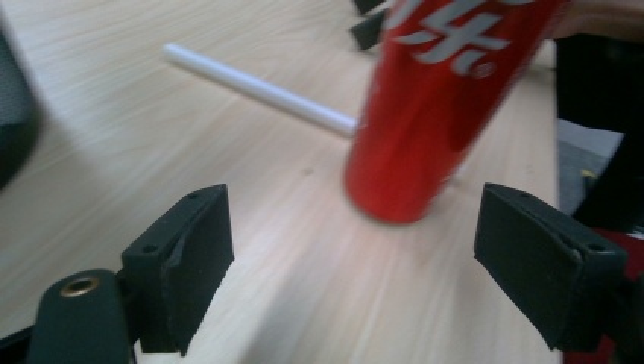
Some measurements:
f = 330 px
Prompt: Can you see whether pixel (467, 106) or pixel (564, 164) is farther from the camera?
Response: pixel (564, 164)

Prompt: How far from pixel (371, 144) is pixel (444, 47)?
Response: 5.6 centimeters

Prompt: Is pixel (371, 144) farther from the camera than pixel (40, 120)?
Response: no

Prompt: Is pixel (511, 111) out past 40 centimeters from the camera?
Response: no

